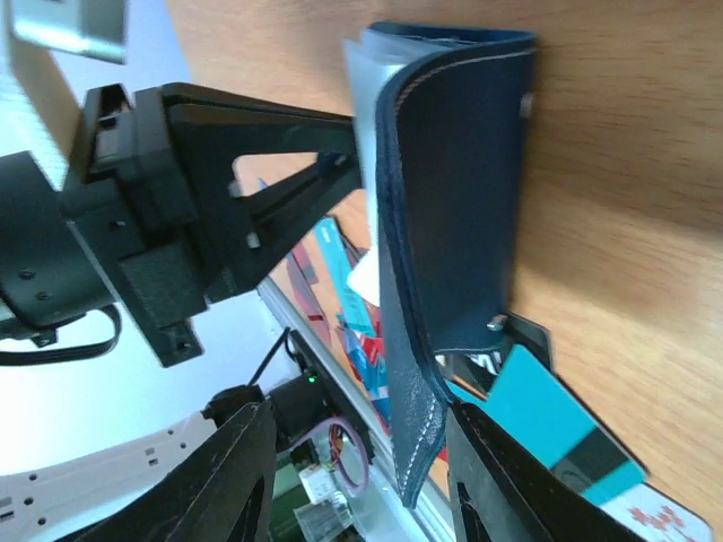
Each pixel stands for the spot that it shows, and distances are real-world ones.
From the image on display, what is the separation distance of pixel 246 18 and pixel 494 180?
0.233m

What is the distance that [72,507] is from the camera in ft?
1.145

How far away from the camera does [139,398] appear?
0.739 metres

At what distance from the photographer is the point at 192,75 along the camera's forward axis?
529 millimetres

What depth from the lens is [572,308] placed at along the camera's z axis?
129 millimetres

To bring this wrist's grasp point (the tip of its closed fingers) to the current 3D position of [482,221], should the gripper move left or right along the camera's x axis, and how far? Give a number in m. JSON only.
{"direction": "right", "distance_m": 0.035}

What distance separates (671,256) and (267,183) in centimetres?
36.1

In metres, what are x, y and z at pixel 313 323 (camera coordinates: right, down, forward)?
(-0.049, 0.061, 0.486)

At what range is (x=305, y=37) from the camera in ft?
0.703

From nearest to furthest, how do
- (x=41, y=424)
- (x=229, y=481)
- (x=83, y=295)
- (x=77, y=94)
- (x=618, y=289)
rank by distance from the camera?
1. (x=229, y=481)
2. (x=618, y=289)
3. (x=83, y=295)
4. (x=77, y=94)
5. (x=41, y=424)

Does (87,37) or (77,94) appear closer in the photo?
(87,37)

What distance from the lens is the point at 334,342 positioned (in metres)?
0.429

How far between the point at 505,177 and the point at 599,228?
27 mm

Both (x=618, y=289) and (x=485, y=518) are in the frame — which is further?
(x=618, y=289)

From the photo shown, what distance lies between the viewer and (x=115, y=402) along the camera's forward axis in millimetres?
721

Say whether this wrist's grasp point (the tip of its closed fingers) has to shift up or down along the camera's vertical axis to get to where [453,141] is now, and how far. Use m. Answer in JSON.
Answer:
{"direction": "up", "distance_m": 0.065}

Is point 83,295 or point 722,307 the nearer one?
point 722,307

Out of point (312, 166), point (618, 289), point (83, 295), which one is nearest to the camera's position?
point (618, 289)

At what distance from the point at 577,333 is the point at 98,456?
1.355ft

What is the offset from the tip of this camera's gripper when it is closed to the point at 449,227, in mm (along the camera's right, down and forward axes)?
(24, -45, 27)

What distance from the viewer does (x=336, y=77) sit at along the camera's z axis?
0.202 metres

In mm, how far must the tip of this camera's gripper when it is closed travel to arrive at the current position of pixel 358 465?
479

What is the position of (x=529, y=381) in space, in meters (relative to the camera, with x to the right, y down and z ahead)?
(0.062, 0.041, 0.162)

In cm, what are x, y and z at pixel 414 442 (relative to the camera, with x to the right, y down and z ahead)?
(1.5, 4.8, 12.1)

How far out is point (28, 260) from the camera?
12.7cm

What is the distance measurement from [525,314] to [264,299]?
2.085 ft

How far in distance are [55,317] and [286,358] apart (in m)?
0.520
